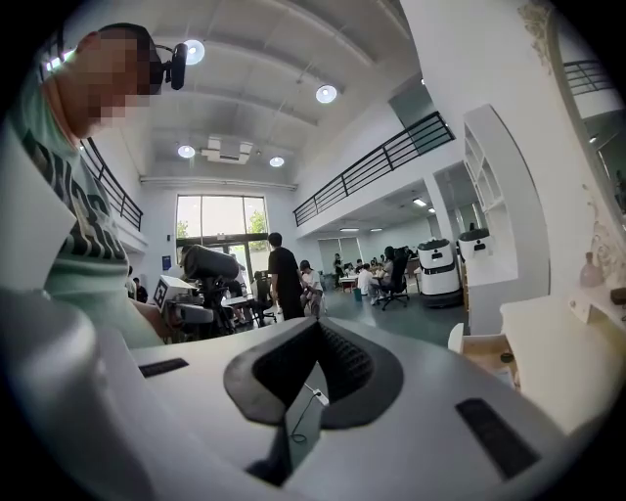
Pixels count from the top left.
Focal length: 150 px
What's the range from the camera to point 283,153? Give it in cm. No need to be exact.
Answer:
571 cm
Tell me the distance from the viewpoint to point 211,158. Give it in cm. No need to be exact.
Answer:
413 cm
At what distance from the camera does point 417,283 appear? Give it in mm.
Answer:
2927 mm
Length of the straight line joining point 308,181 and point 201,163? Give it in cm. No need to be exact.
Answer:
442 cm
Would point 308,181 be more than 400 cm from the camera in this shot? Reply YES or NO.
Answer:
YES
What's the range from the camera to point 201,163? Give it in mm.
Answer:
4429 mm
